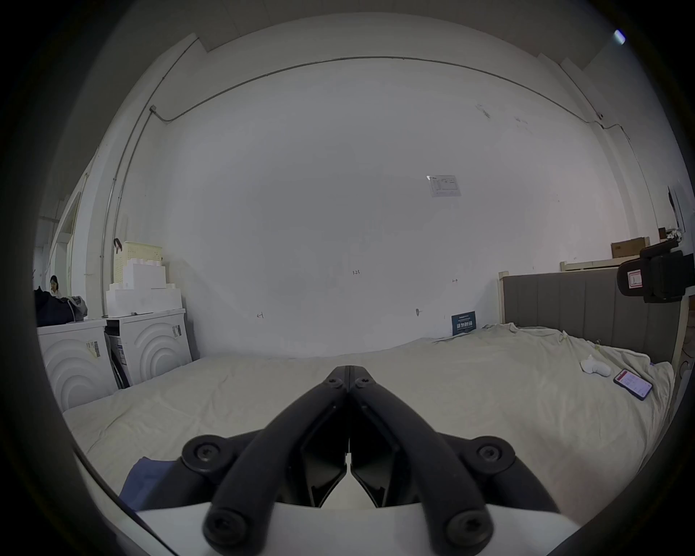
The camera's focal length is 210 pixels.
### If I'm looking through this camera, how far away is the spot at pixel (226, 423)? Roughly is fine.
Around 45 cm.

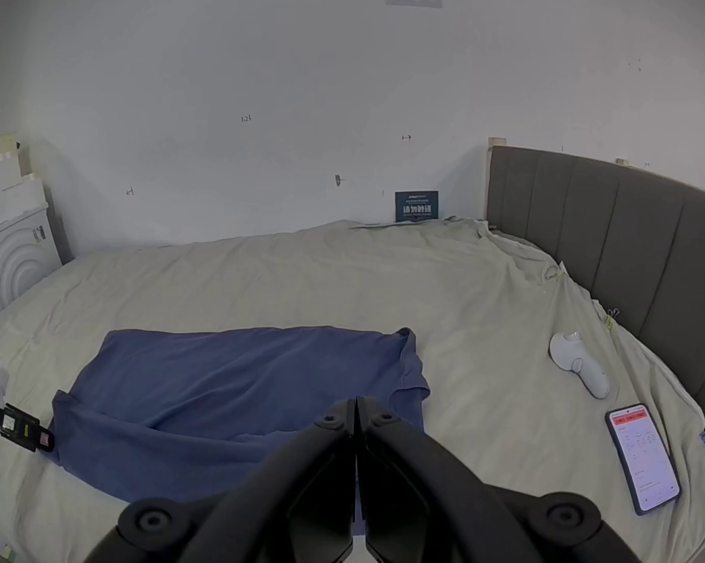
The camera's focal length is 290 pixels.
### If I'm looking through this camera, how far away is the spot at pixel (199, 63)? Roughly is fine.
Around 84 cm.

